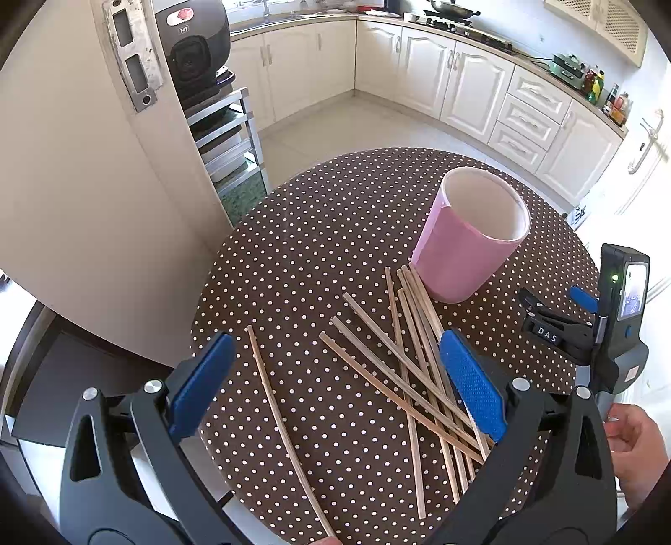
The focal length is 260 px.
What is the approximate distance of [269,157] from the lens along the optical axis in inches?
55.26

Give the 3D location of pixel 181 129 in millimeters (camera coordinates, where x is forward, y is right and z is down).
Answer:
(224, -174, -145)

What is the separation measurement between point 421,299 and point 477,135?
174.0 cm

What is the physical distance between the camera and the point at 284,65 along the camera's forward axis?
124.3cm

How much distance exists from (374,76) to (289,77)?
71.9cm

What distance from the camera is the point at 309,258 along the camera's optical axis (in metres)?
0.264

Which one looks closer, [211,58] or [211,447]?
[211,447]

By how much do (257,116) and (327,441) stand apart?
1659mm

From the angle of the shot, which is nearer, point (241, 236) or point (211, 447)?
point (211, 447)

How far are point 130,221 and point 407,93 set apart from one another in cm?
195.9

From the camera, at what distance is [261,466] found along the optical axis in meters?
0.159

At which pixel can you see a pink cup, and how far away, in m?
[472, 252], 0.162 m

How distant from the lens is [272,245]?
272 millimetres

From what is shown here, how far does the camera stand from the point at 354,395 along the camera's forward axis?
19.5 cm

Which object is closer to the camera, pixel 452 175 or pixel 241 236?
pixel 452 175

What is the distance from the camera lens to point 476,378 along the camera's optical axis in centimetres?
7.5

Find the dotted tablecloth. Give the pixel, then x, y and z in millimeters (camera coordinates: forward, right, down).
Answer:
(319, 235), at (279, -19, -26)

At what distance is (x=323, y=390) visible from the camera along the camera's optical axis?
197mm

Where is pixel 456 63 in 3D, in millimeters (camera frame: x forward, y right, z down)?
(1147, 751, -1237)
